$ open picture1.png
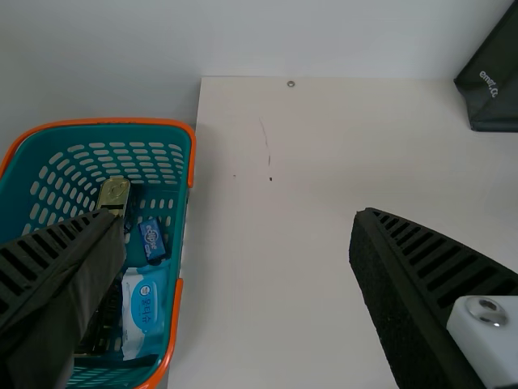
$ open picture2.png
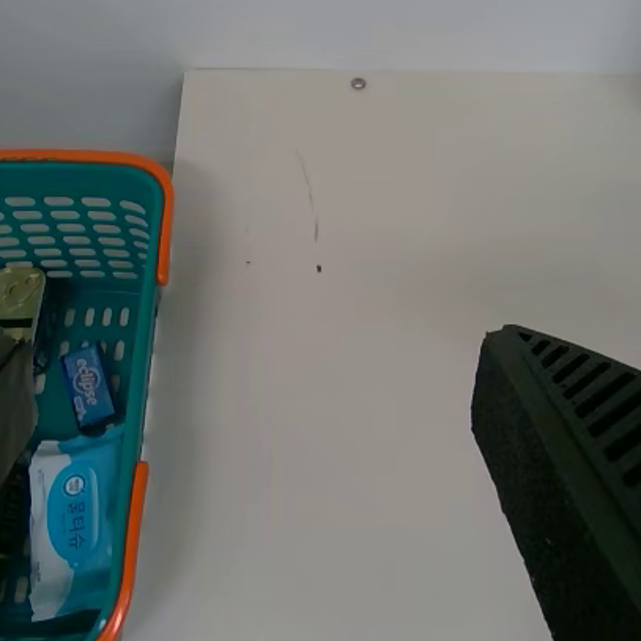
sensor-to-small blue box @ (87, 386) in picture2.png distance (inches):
22.5
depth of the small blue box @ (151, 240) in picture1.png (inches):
22.5
